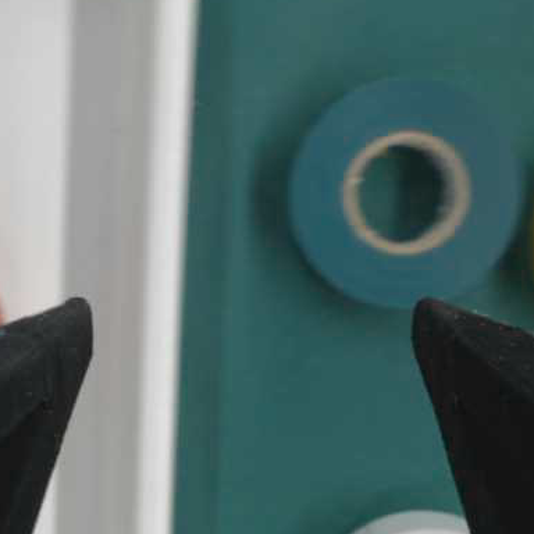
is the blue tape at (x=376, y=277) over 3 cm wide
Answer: yes
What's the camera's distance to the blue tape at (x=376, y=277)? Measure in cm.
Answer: 27.5 cm
